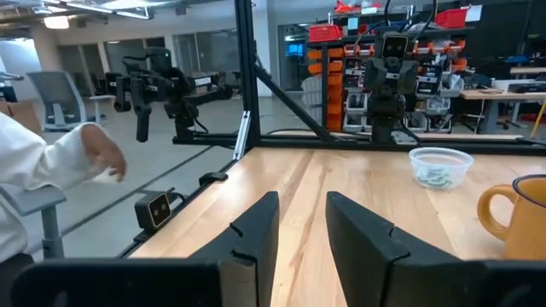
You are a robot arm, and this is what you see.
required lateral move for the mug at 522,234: Right.
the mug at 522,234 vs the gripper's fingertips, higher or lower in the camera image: Lower.
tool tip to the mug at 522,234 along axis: 0.148 metres.
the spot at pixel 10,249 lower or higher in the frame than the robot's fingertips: Lower.
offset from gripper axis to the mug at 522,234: 0.254 metres right / 0.127 metres down.
